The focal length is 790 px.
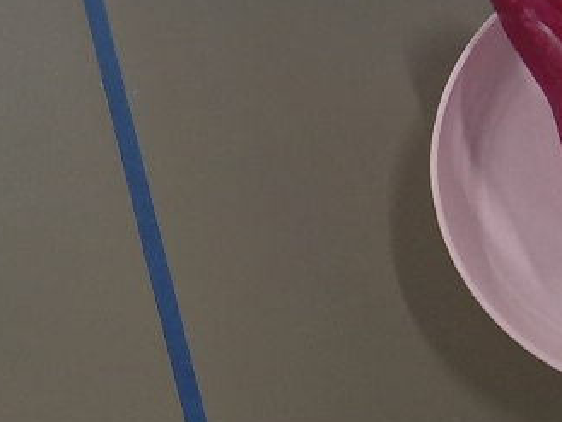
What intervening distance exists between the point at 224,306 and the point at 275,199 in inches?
2.28

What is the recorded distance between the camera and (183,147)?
39.4 cm

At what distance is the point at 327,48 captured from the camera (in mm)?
395

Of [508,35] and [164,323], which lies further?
[164,323]

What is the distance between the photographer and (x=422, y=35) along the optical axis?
391 millimetres

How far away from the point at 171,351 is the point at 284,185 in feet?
0.318

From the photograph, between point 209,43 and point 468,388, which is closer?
point 468,388

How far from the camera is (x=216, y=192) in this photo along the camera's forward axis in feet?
1.277

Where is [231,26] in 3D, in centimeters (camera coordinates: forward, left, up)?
(40.1, 2.5, 9.2)

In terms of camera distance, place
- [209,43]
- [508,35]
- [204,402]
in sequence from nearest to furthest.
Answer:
[508,35] → [204,402] → [209,43]

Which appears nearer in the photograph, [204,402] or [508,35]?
[508,35]

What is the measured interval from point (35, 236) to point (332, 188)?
150 millimetres

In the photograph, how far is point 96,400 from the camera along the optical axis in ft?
1.244

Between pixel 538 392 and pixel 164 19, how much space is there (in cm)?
25.6

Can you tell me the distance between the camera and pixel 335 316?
0.375 meters

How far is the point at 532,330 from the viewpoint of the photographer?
0.348 meters

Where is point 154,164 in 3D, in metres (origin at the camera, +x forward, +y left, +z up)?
(0.394, 0.063, 0.023)

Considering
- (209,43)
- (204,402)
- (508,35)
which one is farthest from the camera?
(209,43)

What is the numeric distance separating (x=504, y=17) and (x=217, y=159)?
14.7 centimetres

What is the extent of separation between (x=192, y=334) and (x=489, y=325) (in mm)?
140

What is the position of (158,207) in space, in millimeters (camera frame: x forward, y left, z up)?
(391, 61, 2)

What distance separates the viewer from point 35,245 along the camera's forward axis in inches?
15.47

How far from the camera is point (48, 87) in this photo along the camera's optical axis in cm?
40.5
